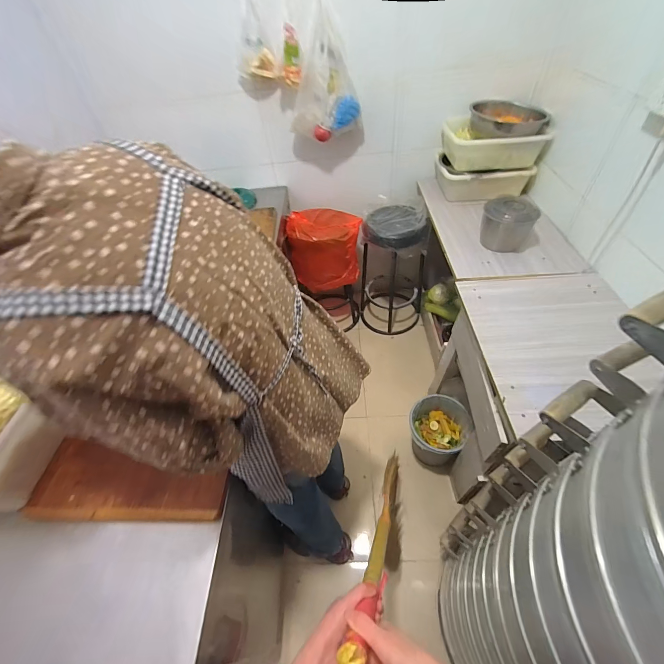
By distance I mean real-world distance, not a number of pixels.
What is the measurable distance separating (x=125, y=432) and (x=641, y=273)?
1328mm

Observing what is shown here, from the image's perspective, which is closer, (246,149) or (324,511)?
(324,511)

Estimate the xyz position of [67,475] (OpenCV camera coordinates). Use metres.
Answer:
(-0.604, 0.329, 0.720)

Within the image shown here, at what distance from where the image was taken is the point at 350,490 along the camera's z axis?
142.7cm

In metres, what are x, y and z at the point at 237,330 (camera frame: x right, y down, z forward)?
(-0.132, -0.002, 0.441)

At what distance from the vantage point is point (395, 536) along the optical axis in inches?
44.20

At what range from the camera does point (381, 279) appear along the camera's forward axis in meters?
2.128

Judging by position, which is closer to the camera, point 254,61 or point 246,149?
point 254,61

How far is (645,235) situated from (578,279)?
20.5 cm

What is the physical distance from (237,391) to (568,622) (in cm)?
53.7

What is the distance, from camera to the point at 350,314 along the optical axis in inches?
79.37

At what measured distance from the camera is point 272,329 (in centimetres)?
50.3

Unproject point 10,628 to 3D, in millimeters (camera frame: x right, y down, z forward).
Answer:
(-685, 632, 673)

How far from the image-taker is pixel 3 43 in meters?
1.243

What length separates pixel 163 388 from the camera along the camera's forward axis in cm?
38.7

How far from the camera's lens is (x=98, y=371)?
13.11 inches

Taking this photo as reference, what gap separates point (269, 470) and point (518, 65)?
1.720 meters

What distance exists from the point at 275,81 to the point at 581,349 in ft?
5.083

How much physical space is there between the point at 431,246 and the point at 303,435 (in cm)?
161.6

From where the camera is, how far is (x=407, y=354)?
1.887 meters

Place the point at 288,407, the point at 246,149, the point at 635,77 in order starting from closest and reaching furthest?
the point at 288,407 → the point at 635,77 → the point at 246,149

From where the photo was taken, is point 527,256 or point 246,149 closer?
point 527,256

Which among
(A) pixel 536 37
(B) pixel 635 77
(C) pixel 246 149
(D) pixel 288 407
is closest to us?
(D) pixel 288 407
